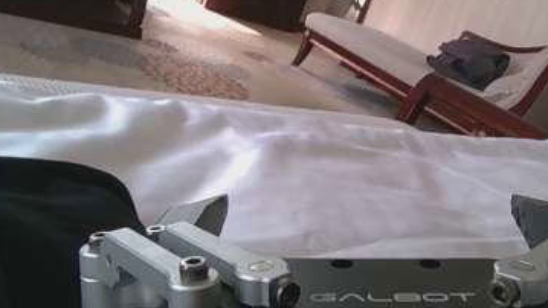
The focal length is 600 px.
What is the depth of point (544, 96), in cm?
282.9
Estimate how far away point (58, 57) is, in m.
2.451
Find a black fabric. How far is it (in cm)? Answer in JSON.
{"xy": [469, 61], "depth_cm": 329.2}
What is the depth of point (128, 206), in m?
0.328
